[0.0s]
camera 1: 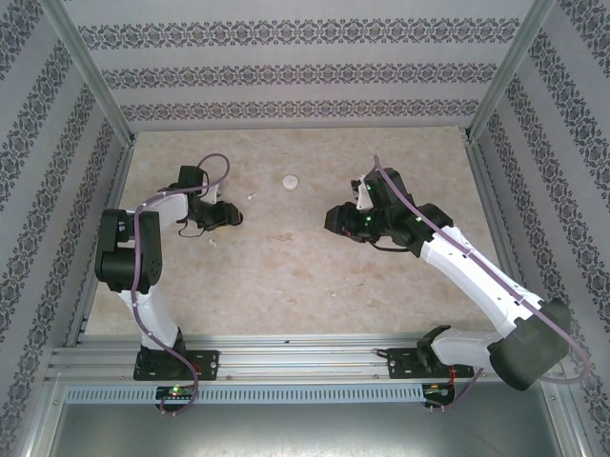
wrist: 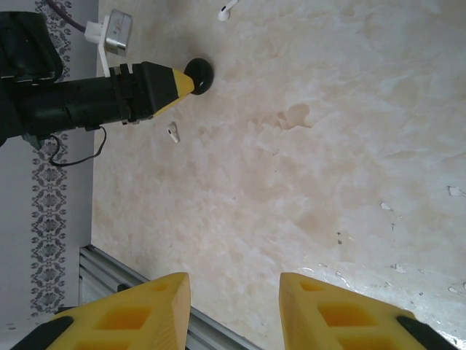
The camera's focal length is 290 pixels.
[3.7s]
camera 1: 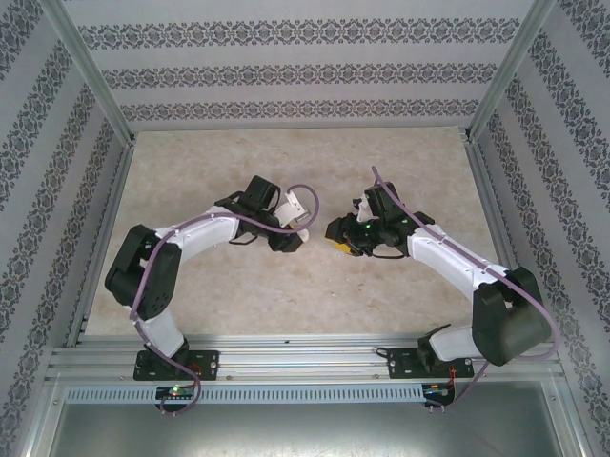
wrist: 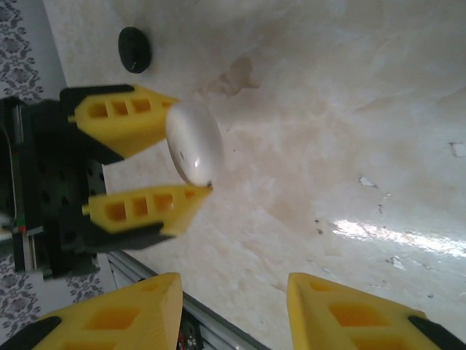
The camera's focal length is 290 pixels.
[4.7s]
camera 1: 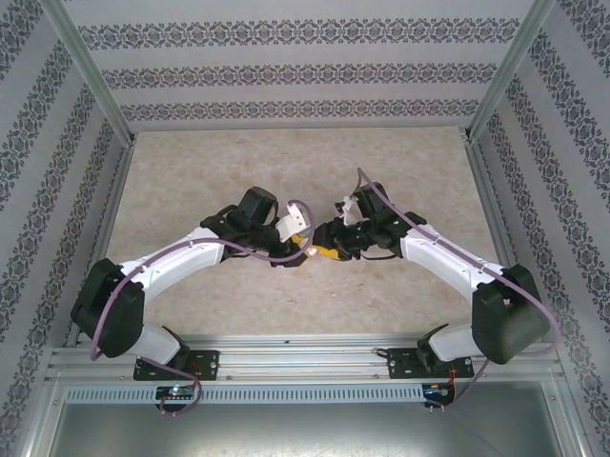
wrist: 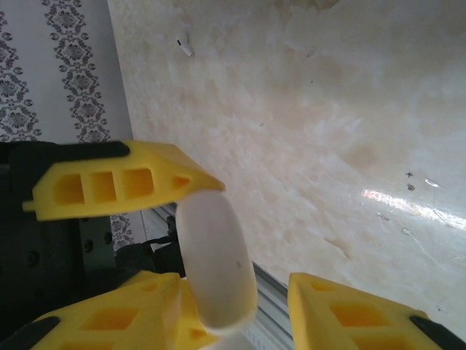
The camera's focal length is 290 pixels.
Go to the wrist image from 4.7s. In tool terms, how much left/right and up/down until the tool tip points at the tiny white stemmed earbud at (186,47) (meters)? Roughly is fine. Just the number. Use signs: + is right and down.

-0.06, -0.07

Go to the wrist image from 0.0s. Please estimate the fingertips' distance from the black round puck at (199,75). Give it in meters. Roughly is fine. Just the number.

0.34

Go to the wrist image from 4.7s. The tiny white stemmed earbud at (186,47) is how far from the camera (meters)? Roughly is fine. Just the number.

0.34

